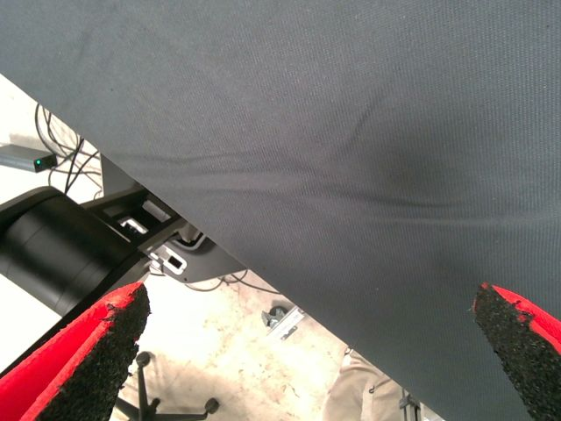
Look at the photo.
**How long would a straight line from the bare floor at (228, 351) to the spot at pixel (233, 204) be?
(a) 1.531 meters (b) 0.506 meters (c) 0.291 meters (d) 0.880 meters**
(a) 1.531 meters

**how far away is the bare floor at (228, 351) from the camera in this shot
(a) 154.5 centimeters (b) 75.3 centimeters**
(a) 154.5 centimeters

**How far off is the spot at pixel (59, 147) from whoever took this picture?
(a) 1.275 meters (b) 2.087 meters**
(a) 1.275 meters

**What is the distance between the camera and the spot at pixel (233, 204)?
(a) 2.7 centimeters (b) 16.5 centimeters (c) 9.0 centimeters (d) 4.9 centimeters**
(b) 16.5 centimeters

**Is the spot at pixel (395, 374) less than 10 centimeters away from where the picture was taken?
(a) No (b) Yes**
(a) No

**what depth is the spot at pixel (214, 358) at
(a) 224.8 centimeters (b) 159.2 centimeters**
(b) 159.2 centimeters

